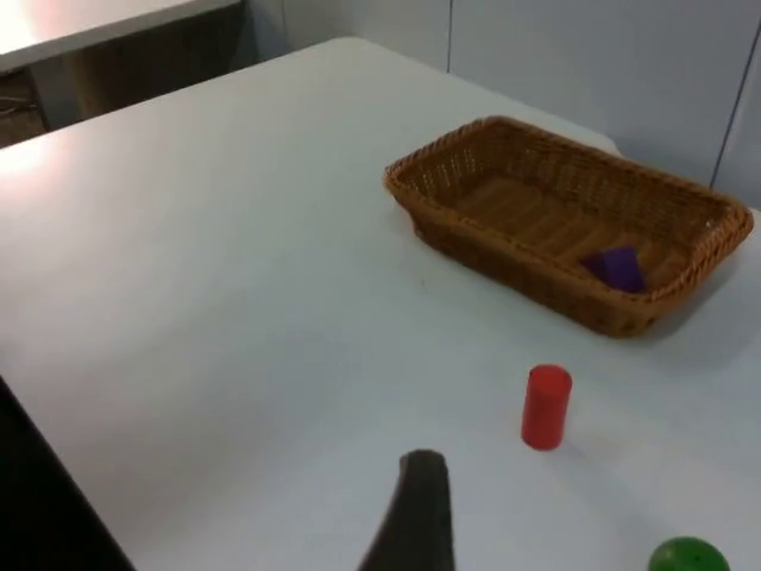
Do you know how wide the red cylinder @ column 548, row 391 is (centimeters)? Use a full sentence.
The red cylinder @ column 548, row 391 measures 2.7 cm across.

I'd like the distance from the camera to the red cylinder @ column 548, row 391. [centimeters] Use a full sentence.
Relative to the camera, the red cylinder @ column 548, row 391 sits at a depth of 47.7 cm.

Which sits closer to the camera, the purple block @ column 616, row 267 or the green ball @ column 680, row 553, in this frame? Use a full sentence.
Of the purple block @ column 616, row 267 and the green ball @ column 680, row 553, the camera is closer to the green ball.

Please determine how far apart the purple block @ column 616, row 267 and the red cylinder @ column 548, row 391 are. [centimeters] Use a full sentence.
The 3D distance between the purple block @ column 616, row 267 and the red cylinder @ column 548, row 391 comes to 20.7 cm.

